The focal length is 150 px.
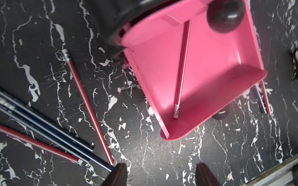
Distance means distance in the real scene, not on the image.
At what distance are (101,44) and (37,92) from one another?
0.115m

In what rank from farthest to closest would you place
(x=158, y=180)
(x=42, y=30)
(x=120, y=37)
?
(x=158, y=180)
(x=42, y=30)
(x=120, y=37)

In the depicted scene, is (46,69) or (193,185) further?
(193,185)

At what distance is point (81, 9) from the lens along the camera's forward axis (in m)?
0.239

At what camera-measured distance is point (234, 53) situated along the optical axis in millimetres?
210

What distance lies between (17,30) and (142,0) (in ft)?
0.794

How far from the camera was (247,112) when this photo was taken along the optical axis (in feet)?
0.982

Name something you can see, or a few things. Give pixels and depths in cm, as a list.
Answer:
- drawer (213, 70): 21.2 cm

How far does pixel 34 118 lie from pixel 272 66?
465 mm

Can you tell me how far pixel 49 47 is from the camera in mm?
235

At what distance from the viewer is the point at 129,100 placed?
0.257 meters

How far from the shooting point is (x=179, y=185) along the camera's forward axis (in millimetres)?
279

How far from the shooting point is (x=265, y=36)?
0.984 ft

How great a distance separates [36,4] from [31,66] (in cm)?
8.6

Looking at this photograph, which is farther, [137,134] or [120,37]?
[137,134]

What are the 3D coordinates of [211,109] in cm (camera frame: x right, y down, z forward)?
(8.2, 2.0, 18.3)

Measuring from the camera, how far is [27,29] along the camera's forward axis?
229mm

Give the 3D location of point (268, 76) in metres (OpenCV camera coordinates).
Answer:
(0.273, -0.035, 0.305)
